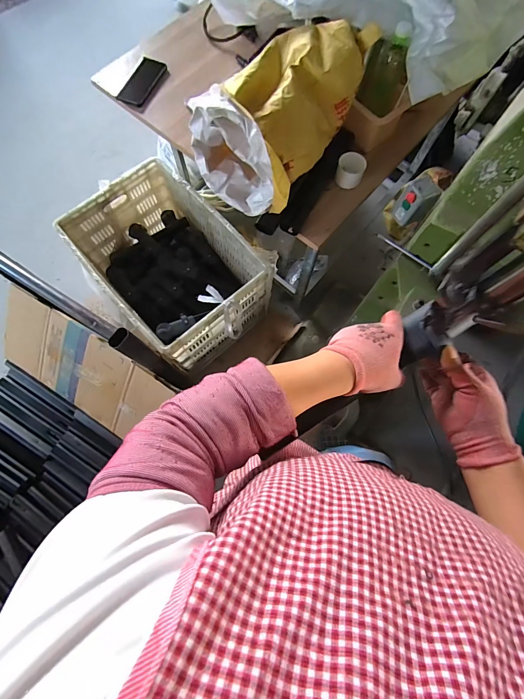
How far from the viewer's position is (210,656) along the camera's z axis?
13.3cm

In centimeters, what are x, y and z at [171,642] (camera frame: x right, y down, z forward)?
(-3.6, 11.8, 12.7)

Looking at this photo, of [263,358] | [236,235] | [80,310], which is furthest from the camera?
[263,358]

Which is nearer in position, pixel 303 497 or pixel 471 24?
pixel 303 497

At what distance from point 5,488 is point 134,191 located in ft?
3.817

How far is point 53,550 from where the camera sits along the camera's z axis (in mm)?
205

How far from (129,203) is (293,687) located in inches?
58.68

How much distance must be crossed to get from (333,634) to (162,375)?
742 millimetres

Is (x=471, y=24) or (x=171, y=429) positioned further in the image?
(x=471, y=24)

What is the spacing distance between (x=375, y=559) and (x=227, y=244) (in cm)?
121.6

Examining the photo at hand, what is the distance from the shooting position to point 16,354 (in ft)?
3.368

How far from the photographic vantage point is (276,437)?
31.4cm

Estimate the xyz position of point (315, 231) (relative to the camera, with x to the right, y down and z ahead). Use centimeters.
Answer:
(12.6, -28.0, 74.9)

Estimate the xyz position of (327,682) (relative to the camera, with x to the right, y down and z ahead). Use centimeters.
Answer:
(2.8, 14.1, 13.4)

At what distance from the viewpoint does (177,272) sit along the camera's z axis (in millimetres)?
1341

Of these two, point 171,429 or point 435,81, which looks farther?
point 435,81

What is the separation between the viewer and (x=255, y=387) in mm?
302

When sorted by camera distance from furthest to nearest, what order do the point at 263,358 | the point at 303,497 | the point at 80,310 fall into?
the point at 263,358
the point at 80,310
the point at 303,497

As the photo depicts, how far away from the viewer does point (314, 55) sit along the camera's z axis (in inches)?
24.32

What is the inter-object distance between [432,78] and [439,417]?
0.736 m

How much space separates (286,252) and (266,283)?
1.157 feet

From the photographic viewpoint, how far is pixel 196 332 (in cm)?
107.4

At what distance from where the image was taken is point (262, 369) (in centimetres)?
31.4
